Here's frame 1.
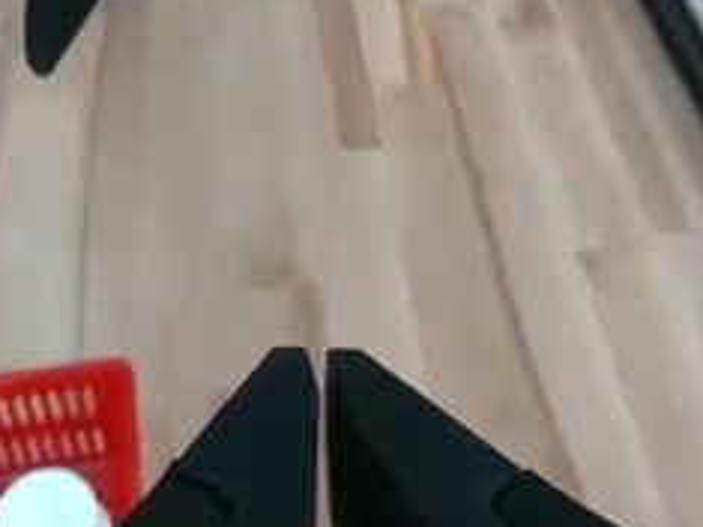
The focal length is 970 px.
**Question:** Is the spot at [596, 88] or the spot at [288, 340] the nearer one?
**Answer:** The closer one is the spot at [288, 340].

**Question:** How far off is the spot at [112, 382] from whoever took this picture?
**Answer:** I'd estimate 39.8 cm.

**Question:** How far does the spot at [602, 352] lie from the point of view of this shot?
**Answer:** Somewhere near 47.6 cm.

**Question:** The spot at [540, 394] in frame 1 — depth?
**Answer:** 46.0 cm from the camera.

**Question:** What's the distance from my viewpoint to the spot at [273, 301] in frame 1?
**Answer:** Roughly 48.8 cm.

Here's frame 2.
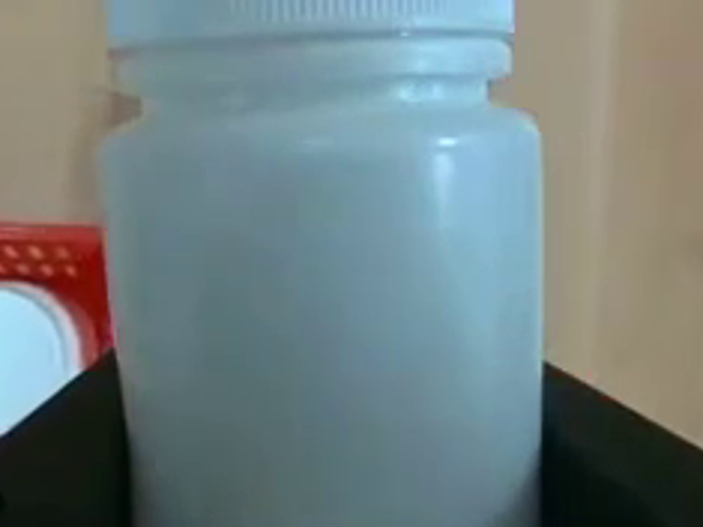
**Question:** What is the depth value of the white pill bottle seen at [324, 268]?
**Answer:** Approximately 7.5 cm.

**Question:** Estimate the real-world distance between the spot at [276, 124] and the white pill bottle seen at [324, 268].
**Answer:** approx 1.1 cm

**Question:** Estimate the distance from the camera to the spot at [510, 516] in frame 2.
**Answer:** Depth: 8.6 cm.

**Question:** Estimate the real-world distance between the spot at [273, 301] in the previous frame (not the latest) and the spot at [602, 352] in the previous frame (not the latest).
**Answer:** Estimated: 15.9 cm.

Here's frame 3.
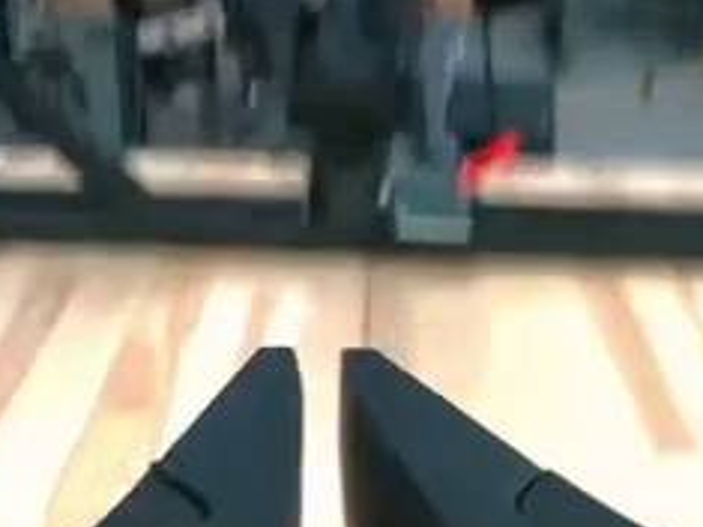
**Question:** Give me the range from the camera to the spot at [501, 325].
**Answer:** It's roughly 59.9 cm from the lens.

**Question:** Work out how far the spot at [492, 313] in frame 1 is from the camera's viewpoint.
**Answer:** The depth is 48.8 cm.

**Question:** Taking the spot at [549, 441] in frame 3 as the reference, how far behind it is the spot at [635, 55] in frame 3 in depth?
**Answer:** It's 404.1 cm farther away.

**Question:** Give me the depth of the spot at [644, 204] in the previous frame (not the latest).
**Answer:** Approximately 33.5 cm.

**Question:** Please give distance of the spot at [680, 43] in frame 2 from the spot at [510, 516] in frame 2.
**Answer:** Roughly 28.8 cm in a straight line.

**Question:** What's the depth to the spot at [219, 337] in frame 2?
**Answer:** It's 7.7 cm away.

